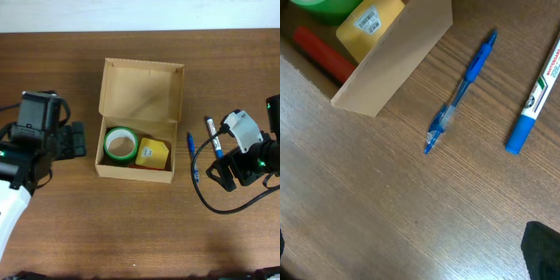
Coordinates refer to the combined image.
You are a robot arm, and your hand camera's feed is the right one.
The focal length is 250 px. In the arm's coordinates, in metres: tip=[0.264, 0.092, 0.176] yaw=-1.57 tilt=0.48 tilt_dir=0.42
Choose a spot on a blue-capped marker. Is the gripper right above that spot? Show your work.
Blue-capped marker: pixel (543, 85)
Spot straight below the gripper: (439, 173)
Error right in the image ≈ 0.100 m
Error up in the image ≈ 0.089 m
Image right, in the arm's axes = (cos(yaw), sin(yaw)) = (cos(-1.57), sin(-1.57)) = (0.001, -1.000)
Image up, in the arm's axes = (-sin(yaw), cos(yaw)) = (1.000, 0.001)
Move = error right × image right + error up × image up = 0.100 × (0.001, -1.000) + 0.089 × (1.000, 0.001) = (0.089, -0.100) m
Goal = tip + move = (0.264, 0.092) + (0.089, -0.100) = (0.353, -0.008) m
Length of the move = √(0.089² + (-0.100)²) = 0.134 m
Lined up (within 0.02 m)? 0.134 ≥ 0.02, so no
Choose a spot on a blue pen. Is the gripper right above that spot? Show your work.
Blue pen: pixel (460, 93)
Spot straight below the gripper: (439, 173)
Error right in the image ≈ 0.022 m
Error up in the image ≈ 0.085 m
Image right, in the arm's axes = (cos(yaw), sin(yaw)) = (cos(-1.57), sin(-1.57)) = (0.001, -1.000)
Image up, in the arm's axes = (-sin(yaw), cos(yaw)) = (1.000, 0.001)
Move = error right × image right + error up × image up = 0.022 × (0.001, -1.000) + 0.085 × (1.000, 0.001) = (0.085, -0.022) m
Goal = tip + move = (0.264, 0.092) + (0.085, -0.022) = (0.349, 0.070) m
Length of the move = √(0.085² + (-0.022)²) = 0.088 m
Lined up (within 0.02 m)? 0.088 ≥ 0.02, so no
